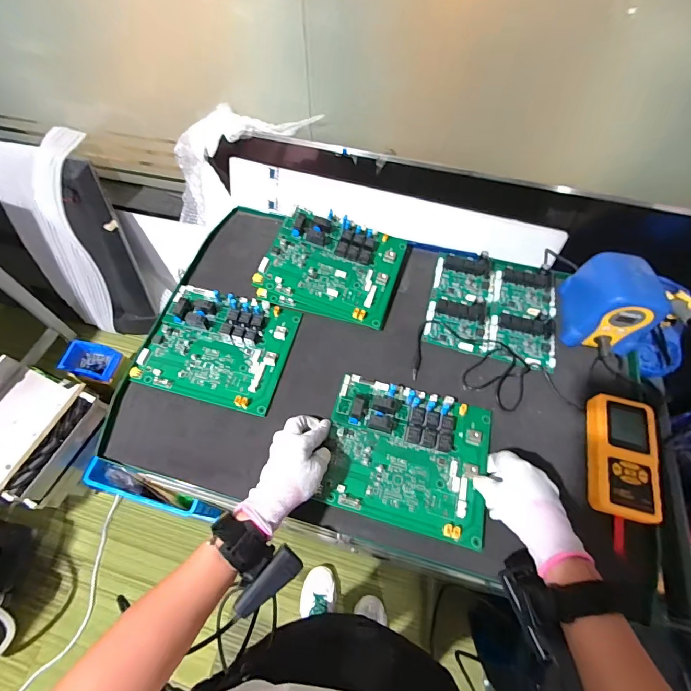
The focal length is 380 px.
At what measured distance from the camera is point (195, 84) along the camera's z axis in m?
1.861

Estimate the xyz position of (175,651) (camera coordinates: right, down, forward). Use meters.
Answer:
(-0.135, 0.242, 0.294)

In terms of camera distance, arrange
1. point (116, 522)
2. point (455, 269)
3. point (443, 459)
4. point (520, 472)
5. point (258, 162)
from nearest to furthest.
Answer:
point (520, 472)
point (443, 459)
point (455, 269)
point (258, 162)
point (116, 522)

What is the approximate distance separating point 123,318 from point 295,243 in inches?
44.68

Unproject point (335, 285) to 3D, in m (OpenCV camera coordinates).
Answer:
(-0.017, -0.091, 0.583)

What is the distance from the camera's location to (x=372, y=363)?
55.6 centimetres

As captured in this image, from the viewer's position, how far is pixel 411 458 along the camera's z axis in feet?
1.577

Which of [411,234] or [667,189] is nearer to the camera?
[411,234]

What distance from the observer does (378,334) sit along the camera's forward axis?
1.899 feet

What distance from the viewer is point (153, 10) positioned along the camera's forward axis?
5.863 ft

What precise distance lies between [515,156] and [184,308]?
1.179m

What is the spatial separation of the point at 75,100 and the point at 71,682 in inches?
77.52

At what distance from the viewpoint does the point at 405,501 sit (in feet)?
1.489

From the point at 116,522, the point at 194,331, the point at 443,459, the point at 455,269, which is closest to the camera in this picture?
the point at 443,459

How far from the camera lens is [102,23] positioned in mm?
1606

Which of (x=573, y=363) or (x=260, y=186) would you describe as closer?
(x=573, y=363)

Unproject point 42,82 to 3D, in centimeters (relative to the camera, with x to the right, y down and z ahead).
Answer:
(-113.6, -98.6, 136.5)

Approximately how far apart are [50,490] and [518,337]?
3.879ft

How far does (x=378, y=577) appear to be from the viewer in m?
1.128

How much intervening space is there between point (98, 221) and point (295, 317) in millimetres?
929

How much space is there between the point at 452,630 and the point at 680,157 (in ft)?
5.264

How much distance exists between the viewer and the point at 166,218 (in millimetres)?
1279
